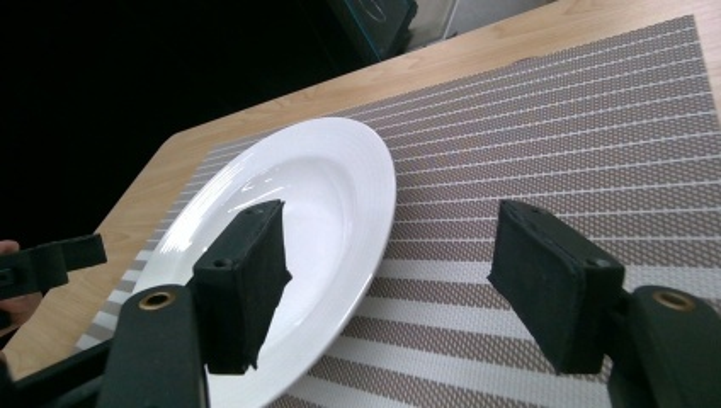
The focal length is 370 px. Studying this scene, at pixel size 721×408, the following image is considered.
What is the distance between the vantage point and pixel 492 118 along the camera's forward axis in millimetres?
228

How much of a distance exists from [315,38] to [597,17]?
123.3 centimetres

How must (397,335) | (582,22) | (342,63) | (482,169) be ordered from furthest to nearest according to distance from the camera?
(342,63), (582,22), (482,169), (397,335)

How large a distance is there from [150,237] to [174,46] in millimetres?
1078

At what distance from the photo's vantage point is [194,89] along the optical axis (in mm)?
1293

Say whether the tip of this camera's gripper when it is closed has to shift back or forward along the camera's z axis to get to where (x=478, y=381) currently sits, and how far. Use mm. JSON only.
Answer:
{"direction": "forward", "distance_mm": 33}

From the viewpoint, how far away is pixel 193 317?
0.207 feet

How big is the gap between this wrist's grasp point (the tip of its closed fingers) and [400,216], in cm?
10.9

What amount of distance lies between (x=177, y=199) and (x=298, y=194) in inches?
8.68

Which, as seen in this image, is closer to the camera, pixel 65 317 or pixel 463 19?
pixel 65 317

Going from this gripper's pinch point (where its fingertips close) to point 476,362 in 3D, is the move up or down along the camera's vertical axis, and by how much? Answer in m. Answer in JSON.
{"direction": "down", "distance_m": 0.056}

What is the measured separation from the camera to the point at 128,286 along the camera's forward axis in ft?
1.154

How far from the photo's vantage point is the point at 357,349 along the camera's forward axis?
0.182 meters

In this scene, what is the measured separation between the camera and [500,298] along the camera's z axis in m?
0.160

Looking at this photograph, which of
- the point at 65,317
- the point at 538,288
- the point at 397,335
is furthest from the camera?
the point at 65,317

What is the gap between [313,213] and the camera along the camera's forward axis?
0.251 m

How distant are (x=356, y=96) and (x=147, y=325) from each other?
1.011ft

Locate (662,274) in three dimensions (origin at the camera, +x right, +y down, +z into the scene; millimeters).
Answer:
(111, 25, 134)

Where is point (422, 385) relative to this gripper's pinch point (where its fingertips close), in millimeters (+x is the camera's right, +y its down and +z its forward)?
(18, 68, 44)

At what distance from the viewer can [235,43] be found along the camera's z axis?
1.324 meters

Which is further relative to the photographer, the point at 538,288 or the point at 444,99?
the point at 444,99

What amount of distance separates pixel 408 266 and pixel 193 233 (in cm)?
17.6

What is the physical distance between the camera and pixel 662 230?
14.2 centimetres

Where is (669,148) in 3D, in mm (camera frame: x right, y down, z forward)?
(134, -24, 158)

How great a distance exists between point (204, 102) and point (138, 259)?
1091 millimetres

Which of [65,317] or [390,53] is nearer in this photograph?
[65,317]

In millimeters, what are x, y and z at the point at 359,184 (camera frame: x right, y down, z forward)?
(0, -12, 209)
